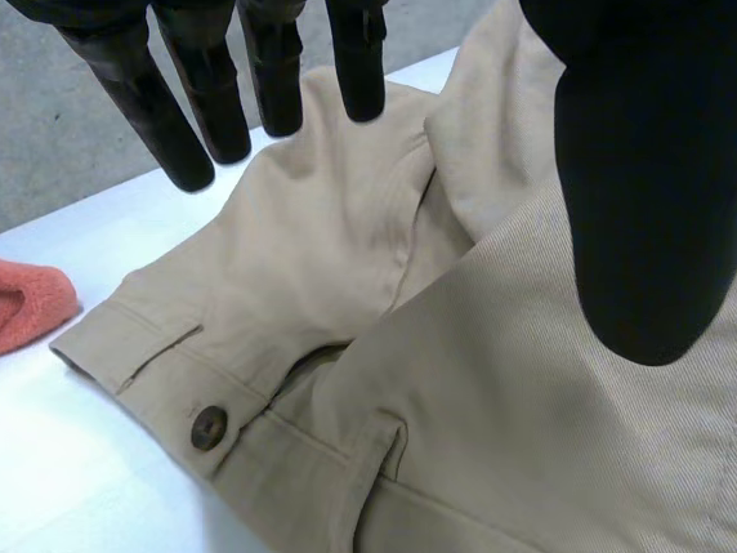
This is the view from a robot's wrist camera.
Between the brown button at pixel (209, 427) and point (479, 480), the distance is 12.7cm.
Between point (378, 514) and point (75, 253), the distance is 41.9cm.
Between point (441, 56) and point (3, 317), the distance is 69.2cm.
Between point (474, 495) and point (76, 156), the distance is 65.8cm.
